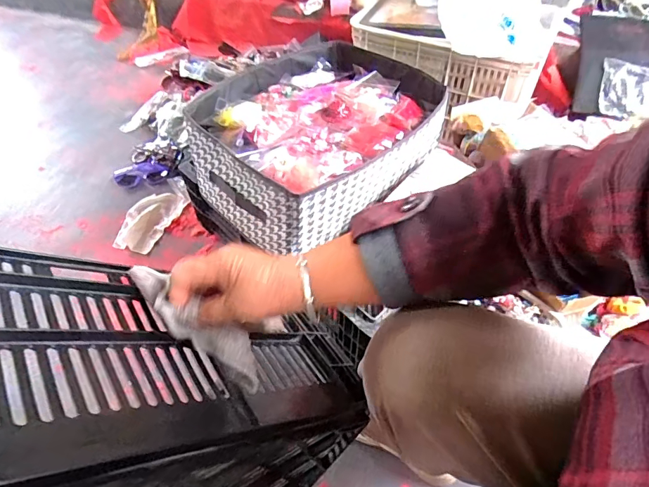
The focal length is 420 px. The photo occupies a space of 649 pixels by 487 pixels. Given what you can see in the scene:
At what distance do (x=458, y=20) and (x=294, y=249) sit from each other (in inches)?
29.66

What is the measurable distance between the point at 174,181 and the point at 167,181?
0.070 ft

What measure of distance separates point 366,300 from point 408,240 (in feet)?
0.20

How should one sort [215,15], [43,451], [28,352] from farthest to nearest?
[215,15] > [28,352] > [43,451]

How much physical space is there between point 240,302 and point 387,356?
0.13 meters

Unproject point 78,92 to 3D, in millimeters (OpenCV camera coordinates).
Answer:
(-942, -577, 1626)

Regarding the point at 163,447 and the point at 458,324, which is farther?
the point at 458,324

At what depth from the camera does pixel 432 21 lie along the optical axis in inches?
43.86

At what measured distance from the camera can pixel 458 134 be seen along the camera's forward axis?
945mm

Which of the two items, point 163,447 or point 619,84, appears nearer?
point 163,447

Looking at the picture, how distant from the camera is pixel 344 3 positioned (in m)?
1.48

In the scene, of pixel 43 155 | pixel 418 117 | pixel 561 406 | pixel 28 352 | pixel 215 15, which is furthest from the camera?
pixel 215 15

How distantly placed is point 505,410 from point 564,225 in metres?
0.14

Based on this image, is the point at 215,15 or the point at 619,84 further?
the point at 215,15

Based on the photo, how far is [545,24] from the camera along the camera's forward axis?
118.3cm

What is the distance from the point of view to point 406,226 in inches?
13.09

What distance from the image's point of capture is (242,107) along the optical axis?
781mm

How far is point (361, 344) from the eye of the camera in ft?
2.31

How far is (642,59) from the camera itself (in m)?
1.23

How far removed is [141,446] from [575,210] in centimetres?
31.3

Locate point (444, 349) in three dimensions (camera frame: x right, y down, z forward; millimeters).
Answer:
(91, 81, 324)

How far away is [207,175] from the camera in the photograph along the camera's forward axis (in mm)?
781

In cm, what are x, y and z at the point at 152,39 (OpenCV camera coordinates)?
(-74.0, -87.5, 182.6)
